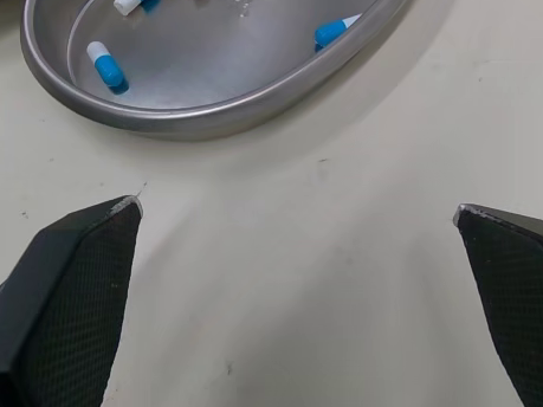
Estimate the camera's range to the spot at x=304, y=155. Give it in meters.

0.151 meters.

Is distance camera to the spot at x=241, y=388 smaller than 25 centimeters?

Yes.

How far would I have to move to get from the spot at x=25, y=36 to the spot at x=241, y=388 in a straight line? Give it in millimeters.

132 millimeters.

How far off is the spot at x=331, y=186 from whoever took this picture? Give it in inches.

5.7 inches.

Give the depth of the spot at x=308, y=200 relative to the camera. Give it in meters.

0.145 meters.

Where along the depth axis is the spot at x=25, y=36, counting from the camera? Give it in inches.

5.9 inches.

